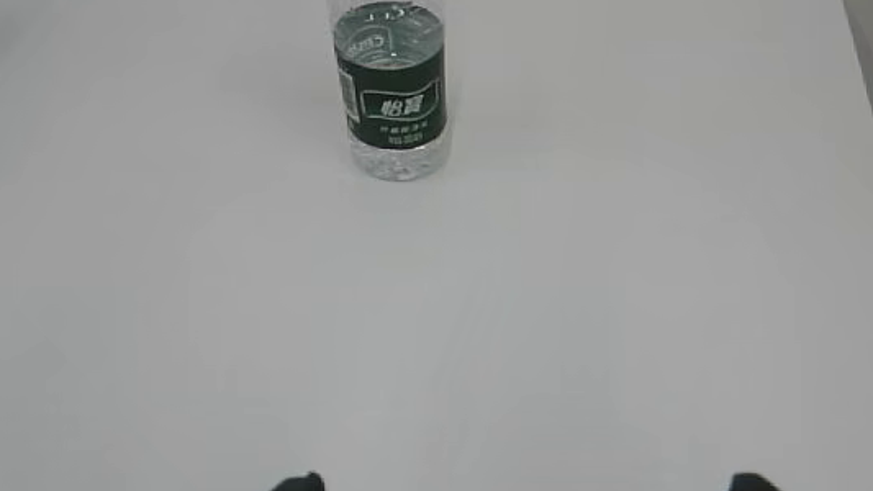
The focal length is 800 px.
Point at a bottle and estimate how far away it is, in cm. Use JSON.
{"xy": [387, 28], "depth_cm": 40.6}
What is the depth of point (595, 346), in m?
0.424
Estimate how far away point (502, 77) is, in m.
0.551
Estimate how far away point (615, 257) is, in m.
0.463
